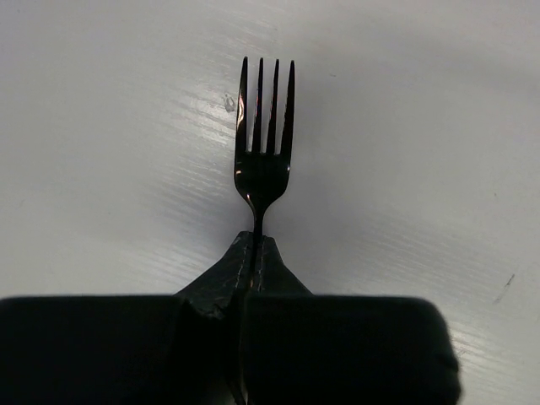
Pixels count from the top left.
the black fork @ (263, 161) z distance from camera - 13.7 cm
the surface at (89, 110) range from camera - 14.1 cm
camera range to the surface at (190, 106) - 14.0 cm
the surface at (256, 114) depth - 13.4 cm
camera proximity the surface at (53, 288) vs the surface at (436, 52) - The surface at (436, 52)
